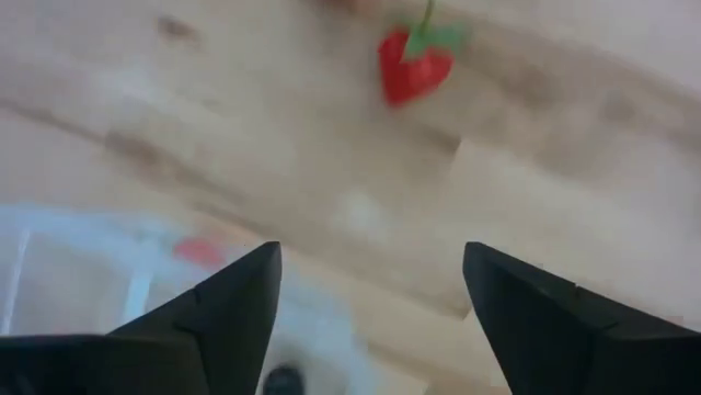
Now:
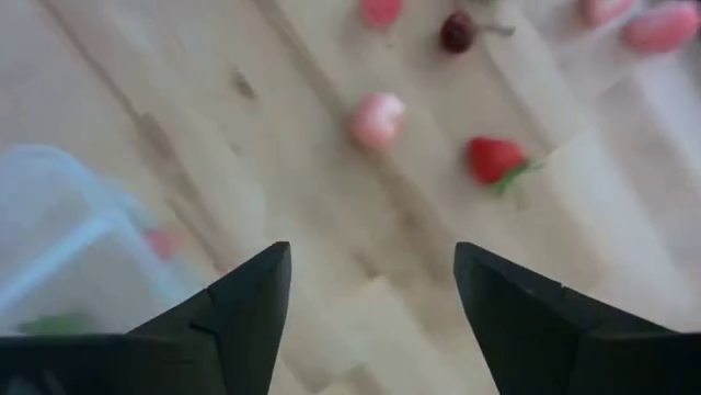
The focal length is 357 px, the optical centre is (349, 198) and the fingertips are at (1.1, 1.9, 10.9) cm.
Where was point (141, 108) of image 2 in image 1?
[100, 127]
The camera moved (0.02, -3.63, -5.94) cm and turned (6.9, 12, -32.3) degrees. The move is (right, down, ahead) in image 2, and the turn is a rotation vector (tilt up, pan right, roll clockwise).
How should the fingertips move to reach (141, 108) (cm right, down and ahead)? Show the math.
In image 1: (100, 127)
Lens distortion: small
Corrected for the turn = (100, 127) rotated by (-6.9, -12, 32.3) degrees = (68, 2)
Parallax in y = 2 - 108 = -106 px
Pixels from centre = 2 - 198 = -196 px
Depth = (focal length * move down - pixels from centre * move ahead) / parallax = (357 * (-3.63) - (-196) * (-5.94)) / (-106) = (-1295.91 - 1164.24) / (-106) = -2460.15 / (-106) = 23.2 cm
Right of the camera ~ -13.7 cm
Down from the camera ~ -5.9 cm
From the fingertips = (right, down, depth) - fingertips = (-13.7, -5.9, 23.2) - (1.1, 1.9, 10.9) = (-14.8, -7.8, 12.3) cm
Between the fingers? no
